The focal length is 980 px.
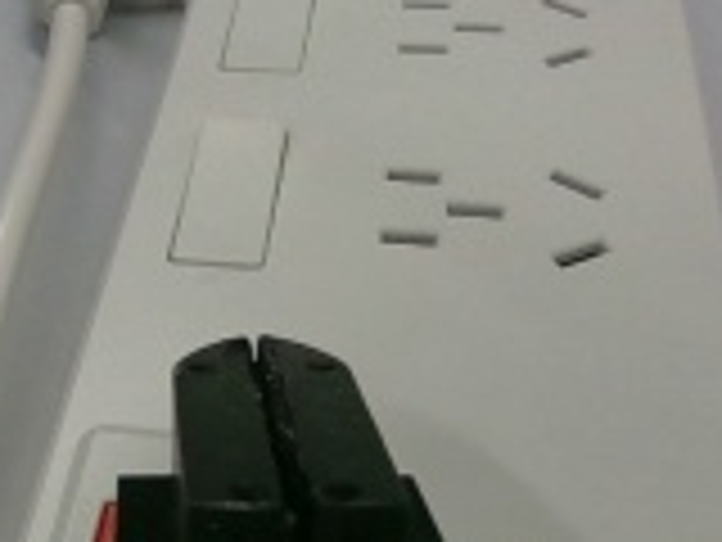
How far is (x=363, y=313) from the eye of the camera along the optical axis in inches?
5.24

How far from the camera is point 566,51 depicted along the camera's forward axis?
17.2 cm

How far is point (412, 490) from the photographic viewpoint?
0.083 m

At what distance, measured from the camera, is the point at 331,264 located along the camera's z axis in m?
0.139

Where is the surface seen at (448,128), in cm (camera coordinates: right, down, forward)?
(1.3, -2.2, 15.9)

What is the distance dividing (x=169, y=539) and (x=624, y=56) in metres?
0.122

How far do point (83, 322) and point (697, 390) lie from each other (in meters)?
0.093

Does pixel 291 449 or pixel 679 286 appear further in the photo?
pixel 679 286

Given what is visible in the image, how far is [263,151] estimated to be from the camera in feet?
0.497

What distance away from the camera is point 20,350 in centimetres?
15.6

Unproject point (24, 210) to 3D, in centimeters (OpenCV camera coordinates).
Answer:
(-5.3, -1.0, 15.0)

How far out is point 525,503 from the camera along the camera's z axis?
0.115 meters

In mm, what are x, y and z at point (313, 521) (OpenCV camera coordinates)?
(-4, 19, 72)

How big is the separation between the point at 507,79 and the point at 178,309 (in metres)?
0.069

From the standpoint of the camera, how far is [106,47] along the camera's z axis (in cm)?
21.2

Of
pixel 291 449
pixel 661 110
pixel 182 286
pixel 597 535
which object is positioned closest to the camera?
pixel 291 449

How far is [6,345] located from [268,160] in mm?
53

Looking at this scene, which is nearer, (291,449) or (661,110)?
(291,449)

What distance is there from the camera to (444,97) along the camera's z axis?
164 millimetres

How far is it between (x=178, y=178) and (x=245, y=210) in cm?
1.4

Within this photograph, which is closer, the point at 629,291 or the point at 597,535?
the point at 597,535

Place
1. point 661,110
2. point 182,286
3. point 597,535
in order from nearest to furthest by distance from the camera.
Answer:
point 597,535
point 182,286
point 661,110

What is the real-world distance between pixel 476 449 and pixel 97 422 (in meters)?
0.046
